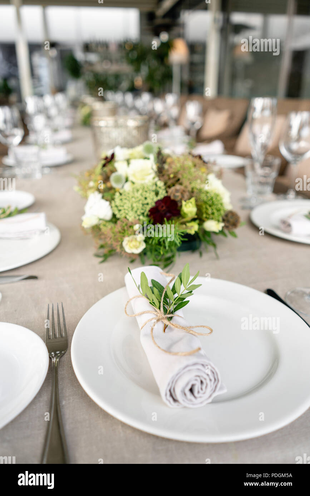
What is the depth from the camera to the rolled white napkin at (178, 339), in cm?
35.5
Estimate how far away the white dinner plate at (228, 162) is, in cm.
160.1
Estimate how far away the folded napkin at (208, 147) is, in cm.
180.2
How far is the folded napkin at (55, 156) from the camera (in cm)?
172.0
